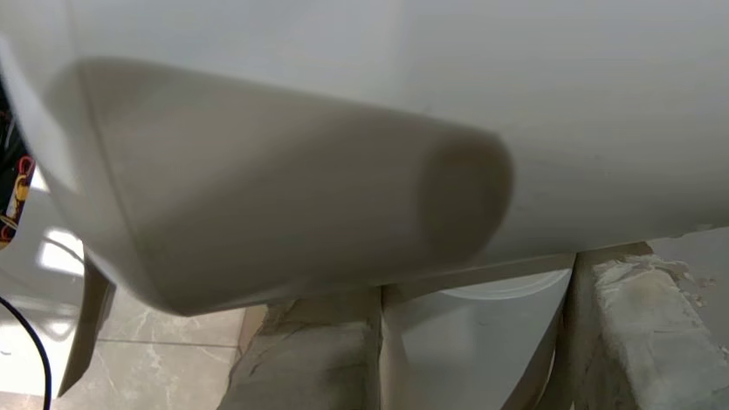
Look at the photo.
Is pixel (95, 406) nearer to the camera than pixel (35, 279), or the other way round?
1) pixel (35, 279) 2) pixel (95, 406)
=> 1
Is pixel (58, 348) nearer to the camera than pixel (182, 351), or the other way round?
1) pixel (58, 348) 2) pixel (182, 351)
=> 1
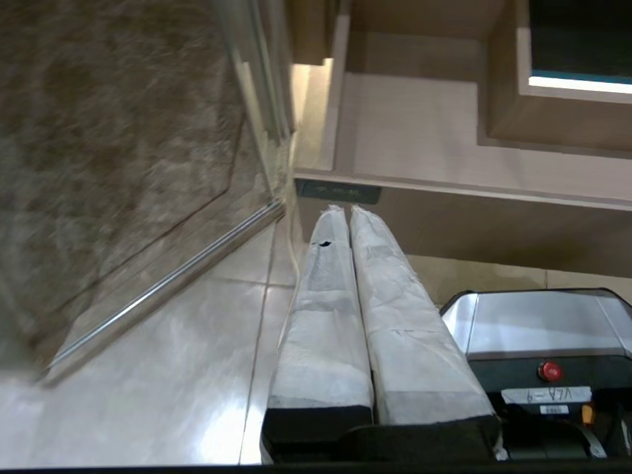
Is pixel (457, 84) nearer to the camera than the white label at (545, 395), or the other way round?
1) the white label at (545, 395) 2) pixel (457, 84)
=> 1
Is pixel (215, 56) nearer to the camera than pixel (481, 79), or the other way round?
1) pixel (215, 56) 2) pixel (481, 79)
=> 2
